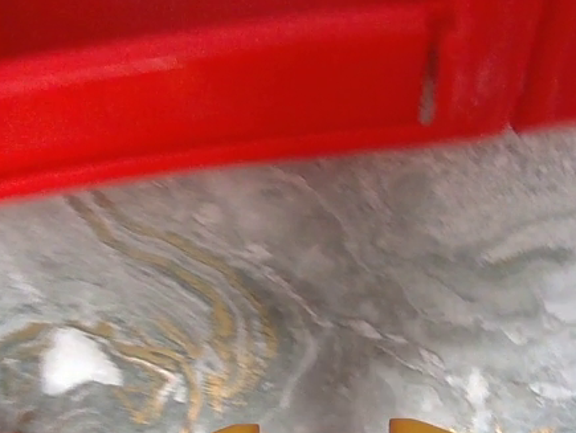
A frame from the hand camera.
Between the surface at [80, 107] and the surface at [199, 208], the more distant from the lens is the surface at [199, 208].
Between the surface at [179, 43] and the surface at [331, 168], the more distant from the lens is the surface at [331, 168].
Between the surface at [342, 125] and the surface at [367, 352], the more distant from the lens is the surface at [367, 352].
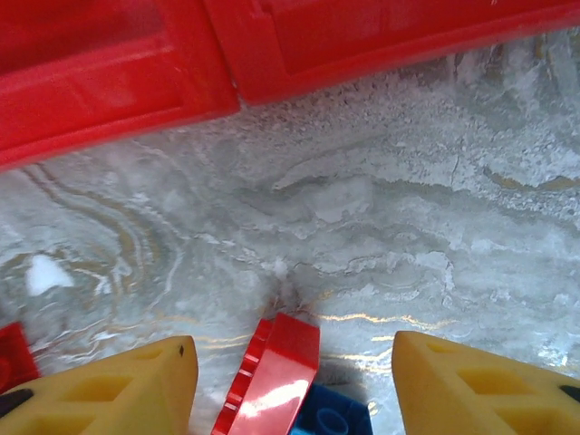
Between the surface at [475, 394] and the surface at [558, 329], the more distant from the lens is the surface at [558, 329].
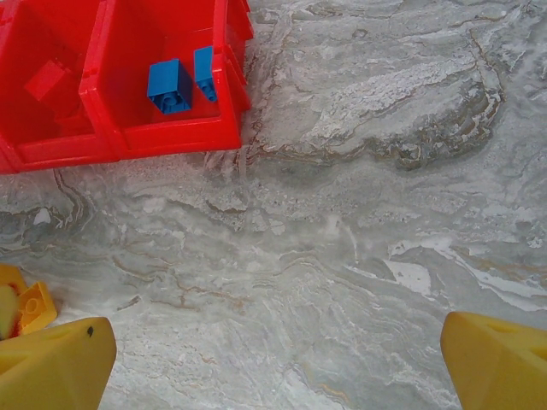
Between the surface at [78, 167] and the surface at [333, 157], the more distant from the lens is the surface at [78, 167].
